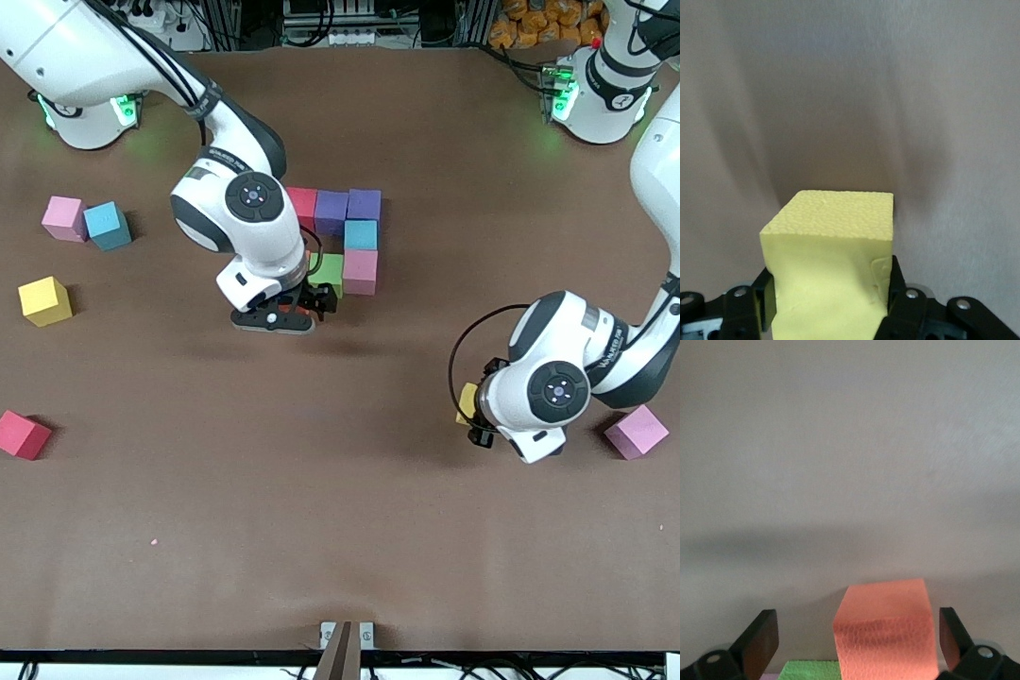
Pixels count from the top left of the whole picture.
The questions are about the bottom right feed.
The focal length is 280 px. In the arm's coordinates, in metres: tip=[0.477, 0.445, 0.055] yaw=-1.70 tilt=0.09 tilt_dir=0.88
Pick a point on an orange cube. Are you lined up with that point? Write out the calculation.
Orange cube: at (884, 631)
Where the gripper would land: (860, 607)
Error right in the picture ~ 0.015 m
Error up in the picture ~ -0.009 m
Picture right, in the arm's axes = (cos(yaw), sin(yaw)) = (cos(-1.70), sin(-1.70)) = (-0.129, -0.992)
Picture up, in the arm's axes = (-sin(yaw), cos(yaw)) = (0.992, -0.129)
Move = error right * picture right + error up * picture up = 0.015 * (-0.129, -0.992) + (-0.009) * (0.992, -0.129) = (-0.011, -0.014) m
New position = tip + move = (0.477, 0.445) + (-0.011, -0.014) = (0.466, 0.431) m
Distance to move = sqrt((-0.011)**2 + (-0.014)**2) = 0.018 m
Lined up (within 0.02 m)? 0.018 < 0.02, so yes
